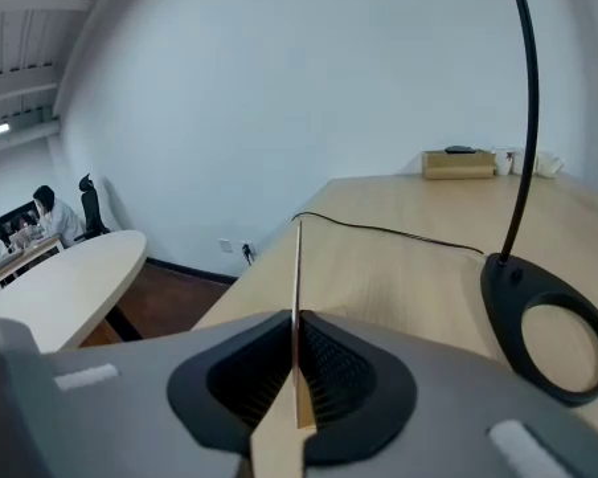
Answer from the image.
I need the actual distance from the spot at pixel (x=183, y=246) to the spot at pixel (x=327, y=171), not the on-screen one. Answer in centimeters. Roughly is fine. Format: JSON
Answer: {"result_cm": 133}
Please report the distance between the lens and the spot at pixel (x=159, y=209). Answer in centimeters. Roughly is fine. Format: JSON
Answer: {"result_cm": 141}
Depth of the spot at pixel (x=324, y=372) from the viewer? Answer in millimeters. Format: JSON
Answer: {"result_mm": 82}
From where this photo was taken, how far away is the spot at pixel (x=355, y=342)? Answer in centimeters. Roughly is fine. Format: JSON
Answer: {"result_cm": 8}
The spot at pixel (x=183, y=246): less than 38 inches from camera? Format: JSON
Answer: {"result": false}
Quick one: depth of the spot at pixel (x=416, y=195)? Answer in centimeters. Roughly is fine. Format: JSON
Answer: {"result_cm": 50}
